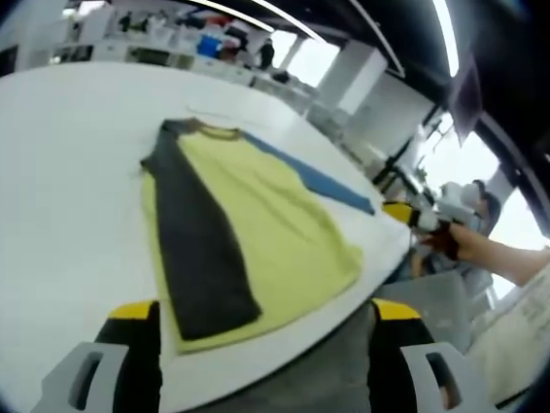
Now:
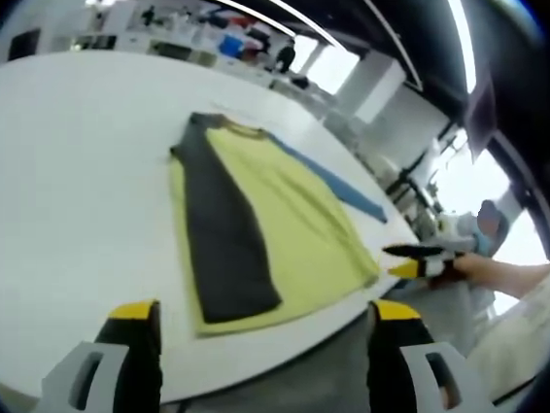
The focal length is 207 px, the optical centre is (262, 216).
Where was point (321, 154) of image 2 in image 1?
[302, 150]
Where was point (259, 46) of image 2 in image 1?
[237, 43]
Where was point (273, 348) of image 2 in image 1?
[256, 359]
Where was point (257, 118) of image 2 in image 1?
[235, 118]
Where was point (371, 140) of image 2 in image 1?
[356, 130]
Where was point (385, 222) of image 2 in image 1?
[372, 213]
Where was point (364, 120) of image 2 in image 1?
[348, 110]
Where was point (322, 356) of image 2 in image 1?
[309, 363]
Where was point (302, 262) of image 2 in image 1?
[283, 268]
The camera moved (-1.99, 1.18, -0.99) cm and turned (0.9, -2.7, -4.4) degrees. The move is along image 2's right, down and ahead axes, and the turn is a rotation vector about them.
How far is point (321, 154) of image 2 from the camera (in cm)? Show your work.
Same point in image 1: (302, 150)
Lens distortion: small
With the camera's turn undone = (302, 150) rotated by (-0.9, 2.7, 4.4) degrees = (317, 157)
Shift in x = 317 - 321 = -4 px, too small to triangulate
Depth ≈ 64.8 cm
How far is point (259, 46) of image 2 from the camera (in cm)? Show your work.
Same point in image 1: (237, 43)
Lens distortion: too large to triangulate
Depth ≈ 381.4 cm
